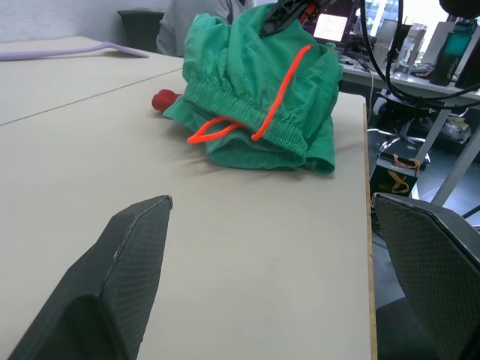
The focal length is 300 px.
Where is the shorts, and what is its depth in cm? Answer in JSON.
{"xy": [262, 89], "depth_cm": 30.3}
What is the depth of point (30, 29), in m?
0.704
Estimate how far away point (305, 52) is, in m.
0.323
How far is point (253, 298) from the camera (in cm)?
16.6
